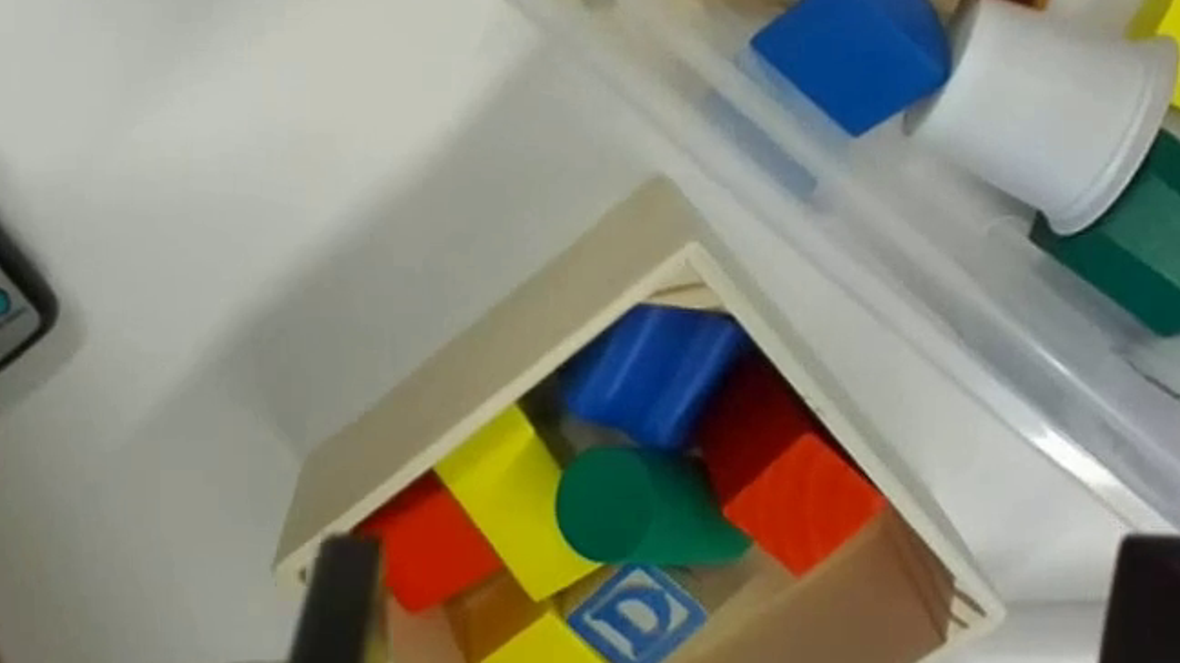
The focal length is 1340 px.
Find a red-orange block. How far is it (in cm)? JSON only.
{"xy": [800, 496], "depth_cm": 30.0}
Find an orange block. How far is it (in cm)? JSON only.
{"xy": [445, 560], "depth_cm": 34.0}
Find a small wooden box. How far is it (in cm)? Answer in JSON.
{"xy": [816, 638], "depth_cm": 36.4}
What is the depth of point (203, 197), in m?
0.350
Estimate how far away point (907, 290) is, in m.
0.362
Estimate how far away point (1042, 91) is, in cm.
31.0
